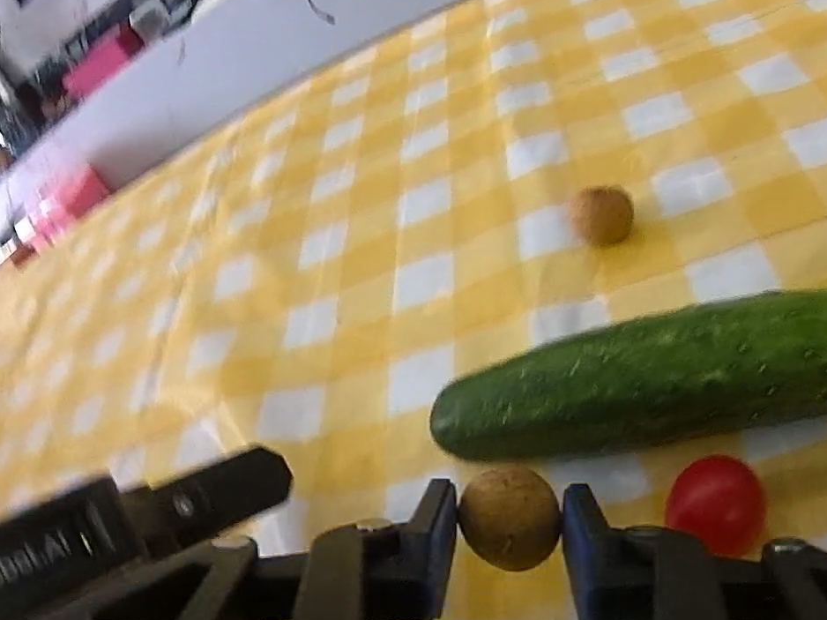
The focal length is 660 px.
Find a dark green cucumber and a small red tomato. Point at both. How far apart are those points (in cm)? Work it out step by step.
Dark green cucumber: at (783, 355), depth ≈ 16.6 cm
Small red tomato: at (714, 498), depth ≈ 16.2 cm
Gap in the image plane ≈ 4.2 cm
Depth gap = 16.6 - 16.2 = 0.4 cm
Total distance = √(gap in the image plane² + depth gap²) = √(4.2² + 0.4²) = 4.2 cm
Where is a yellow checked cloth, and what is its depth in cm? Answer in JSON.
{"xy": [793, 80], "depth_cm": 27.3}
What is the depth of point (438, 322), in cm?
27.0
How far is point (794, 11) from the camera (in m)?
0.305
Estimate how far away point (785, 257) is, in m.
0.221
